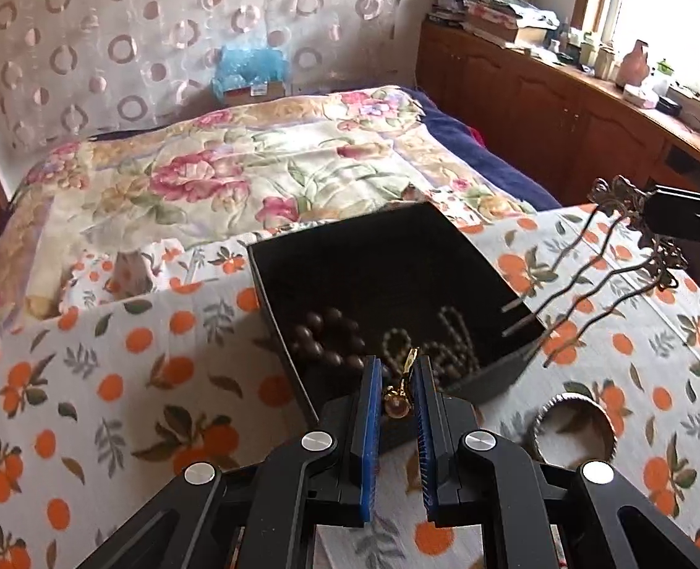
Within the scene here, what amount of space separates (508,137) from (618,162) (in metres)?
0.58

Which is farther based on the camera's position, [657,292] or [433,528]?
[657,292]

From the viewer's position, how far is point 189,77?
156.8cm

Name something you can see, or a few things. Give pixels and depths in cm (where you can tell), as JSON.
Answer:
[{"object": "orange-print cloth", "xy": [107, 408], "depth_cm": 19.9}, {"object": "small gold earring", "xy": [398, 396], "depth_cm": 12.8}, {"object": "black box", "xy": [373, 272], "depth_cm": 26.2}, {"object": "silver bangle", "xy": [574, 425]}, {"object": "metal hair comb", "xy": [634, 206], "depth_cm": 12.8}]

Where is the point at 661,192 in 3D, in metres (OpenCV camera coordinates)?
(0.129, -0.039, 0.116)

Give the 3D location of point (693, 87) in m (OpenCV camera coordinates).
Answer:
(1.416, -0.839, 0.937)

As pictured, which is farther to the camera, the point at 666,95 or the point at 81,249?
the point at 666,95

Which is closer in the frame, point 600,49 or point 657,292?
point 657,292

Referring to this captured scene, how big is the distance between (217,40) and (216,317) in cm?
183.2

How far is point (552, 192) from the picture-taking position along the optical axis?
1385 millimetres

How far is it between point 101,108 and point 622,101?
7.424 feet

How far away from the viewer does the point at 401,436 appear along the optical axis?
0.18 meters

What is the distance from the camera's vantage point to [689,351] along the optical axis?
0.757 ft

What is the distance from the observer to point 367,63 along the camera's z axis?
5.986ft

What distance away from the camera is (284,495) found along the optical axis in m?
0.06

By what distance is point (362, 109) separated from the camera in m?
1.21

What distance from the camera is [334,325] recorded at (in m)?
0.24

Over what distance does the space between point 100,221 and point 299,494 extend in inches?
37.63
